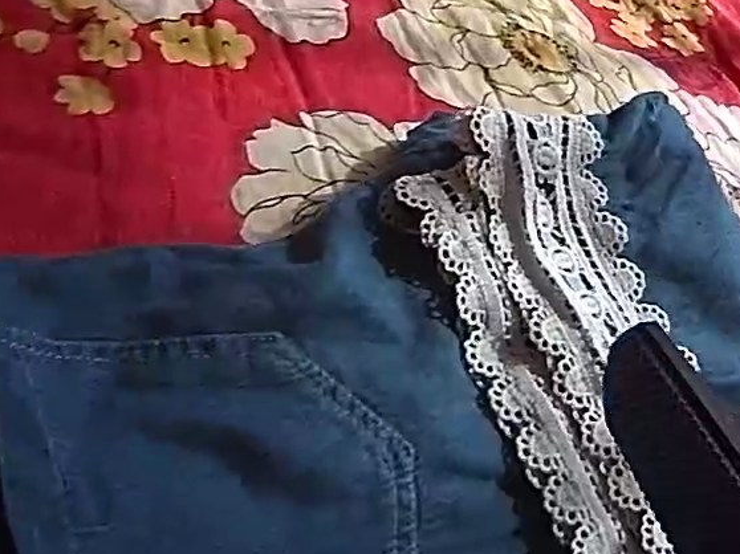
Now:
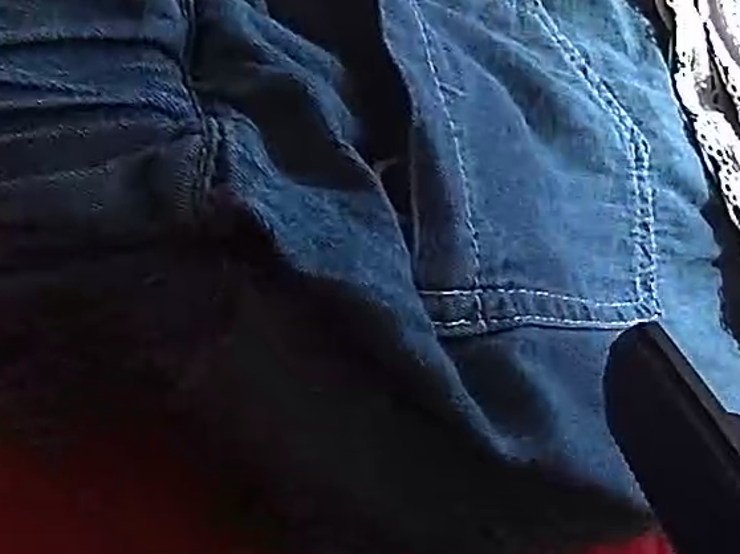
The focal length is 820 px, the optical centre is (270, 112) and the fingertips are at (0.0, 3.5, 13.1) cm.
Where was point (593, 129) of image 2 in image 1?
[325, 466]
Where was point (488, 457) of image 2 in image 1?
out of view
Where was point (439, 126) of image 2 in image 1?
out of view
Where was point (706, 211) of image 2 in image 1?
[503, 482]
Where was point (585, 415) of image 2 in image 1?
out of view
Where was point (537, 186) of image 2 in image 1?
out of view
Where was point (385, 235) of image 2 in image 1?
out of view
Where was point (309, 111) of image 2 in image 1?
out of view
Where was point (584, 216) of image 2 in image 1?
out of view
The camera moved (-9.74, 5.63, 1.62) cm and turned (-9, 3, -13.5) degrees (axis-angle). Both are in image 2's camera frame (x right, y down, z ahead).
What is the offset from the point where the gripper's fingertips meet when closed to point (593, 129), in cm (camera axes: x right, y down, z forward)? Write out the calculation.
In image 1: (325, 466)
Lens distortion: noticeable, but triangulation still works here
With the camera's turn undone = (325, 466) rotated by (9, -3, 13.5) degrees = (215, 321)
Disparity in x = 215 - 593 = -378 px
Pixels from centre = 215 - 270 = -55 px
Depth = (focal length · move right - pixels from centre · move ahead) / disparity = (820 · (-9.74) - (-55) · 1.62) / (-378) = (-7986.8 - (-89.1)) / (-378) = -7897.7 / (-378) = 20.9 cm
Right of the camera ≈ 8.7 cm
Down from the camera ≈ 0.5 cm
Offset = (right, down, depth) - fingertips = (8.7, 0.5, 20.9) - (0.0, 3.5, 13.1) = (8.7, -3.0, 7.8) cm
Between the fingers? no
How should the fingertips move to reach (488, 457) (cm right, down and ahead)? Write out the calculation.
In image 1: out of view, so can't triangulate
Depth ≈ 11.4 cm
Right of the camera ≈ 3.3 cm
Down from the camera ≈ 5.3 cm
Offset = (right, down, depth) - fingertips = (3.3, 5.3, 11.4) - (0.0, 3.5, 13.1) = (3.3, 1.8, -1.7) cm
Between the fingers? maybe
